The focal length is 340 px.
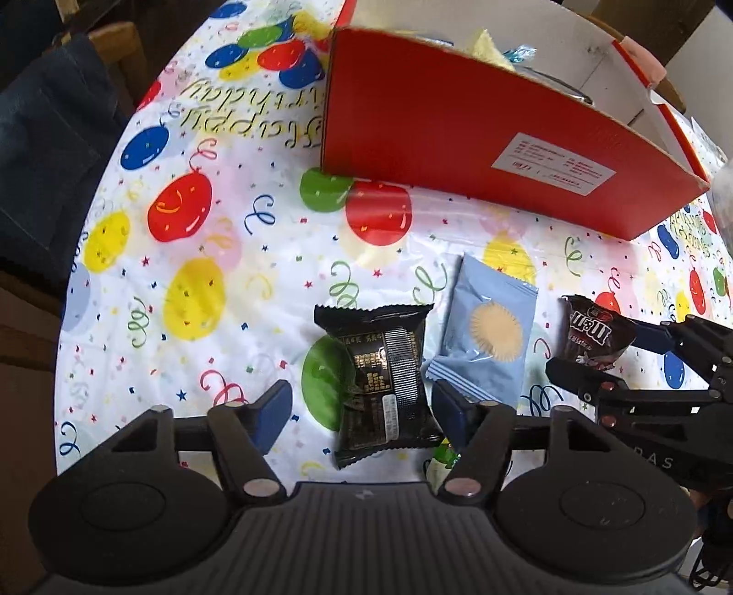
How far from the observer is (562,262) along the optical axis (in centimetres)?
21.9

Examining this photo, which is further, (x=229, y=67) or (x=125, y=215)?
(x=229, y=67)

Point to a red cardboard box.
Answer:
(481, 137)

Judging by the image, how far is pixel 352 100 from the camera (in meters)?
0.15

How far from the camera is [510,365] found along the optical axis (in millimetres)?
173

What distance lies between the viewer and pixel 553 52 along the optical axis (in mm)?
252

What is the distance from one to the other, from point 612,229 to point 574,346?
12.8cm

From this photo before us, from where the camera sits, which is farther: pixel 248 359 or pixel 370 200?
pixel 370 200

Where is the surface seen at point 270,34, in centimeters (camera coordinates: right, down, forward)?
(-9.2, -27.1, 25.4)

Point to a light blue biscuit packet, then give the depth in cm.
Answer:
[486, 339], 17.5 cm

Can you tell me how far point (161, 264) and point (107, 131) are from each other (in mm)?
317

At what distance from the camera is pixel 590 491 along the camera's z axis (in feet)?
0.16

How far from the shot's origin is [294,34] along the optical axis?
9.97 inches

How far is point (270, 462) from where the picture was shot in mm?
158

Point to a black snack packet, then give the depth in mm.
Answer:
(383, 380), 150 mm

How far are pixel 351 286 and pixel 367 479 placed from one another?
105 millimetres

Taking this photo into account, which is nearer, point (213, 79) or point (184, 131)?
point (184, 131)

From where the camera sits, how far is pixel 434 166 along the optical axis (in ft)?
0.63

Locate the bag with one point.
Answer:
(593, 334)

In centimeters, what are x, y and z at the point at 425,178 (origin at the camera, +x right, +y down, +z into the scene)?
(4.0, -8.0, 20.5)

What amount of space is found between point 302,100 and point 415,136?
115 millimetres

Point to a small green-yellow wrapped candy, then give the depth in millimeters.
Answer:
[442, 462], 156 millimeters
